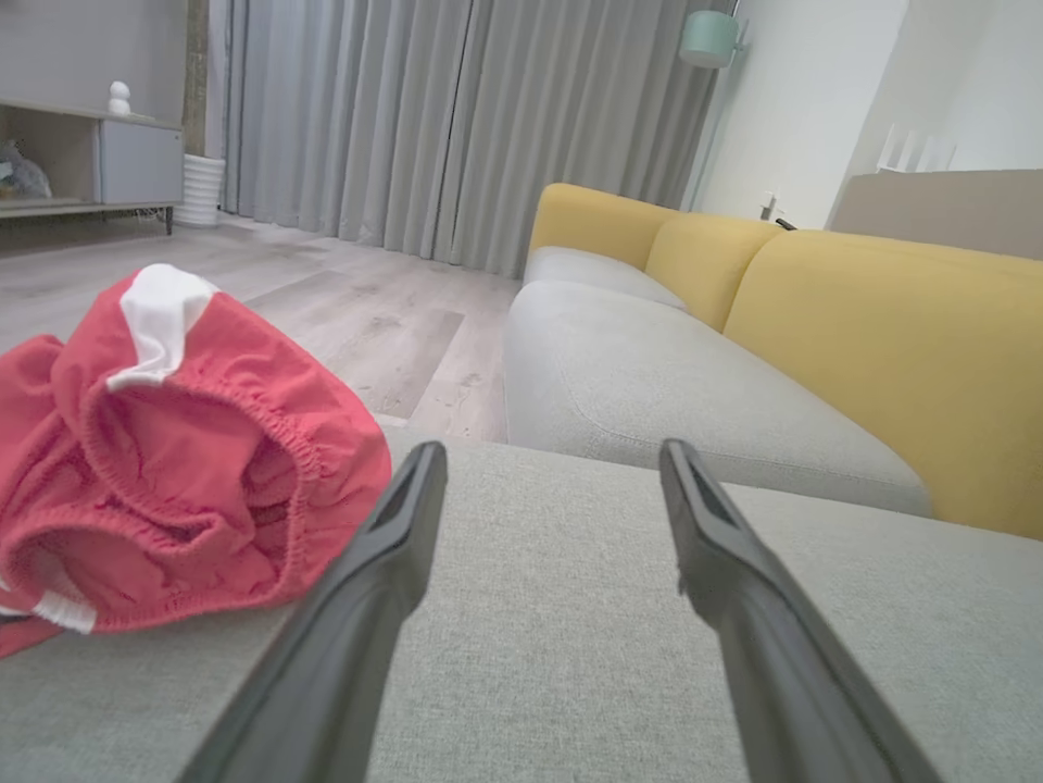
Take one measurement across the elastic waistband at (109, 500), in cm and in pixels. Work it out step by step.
Real size ~ 12.4 cm
Edge pixels: (75, 330), (135, 630)
Apparent size = sqrt((135 - 75)**2 + (630 - 330)**2) = 306 px
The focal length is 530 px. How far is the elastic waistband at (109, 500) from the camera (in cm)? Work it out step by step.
Depth = focal length * real size / apparent size = 530 * 12.4 / 306 = 21.5 cm
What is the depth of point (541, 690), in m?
0.229
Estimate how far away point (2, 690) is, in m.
0.181
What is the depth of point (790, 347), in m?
1.297
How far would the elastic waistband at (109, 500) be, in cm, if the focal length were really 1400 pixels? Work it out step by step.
Depth = focal length * real size / apparent size = 1400 * 12.4 / 306 = 56.7 cm
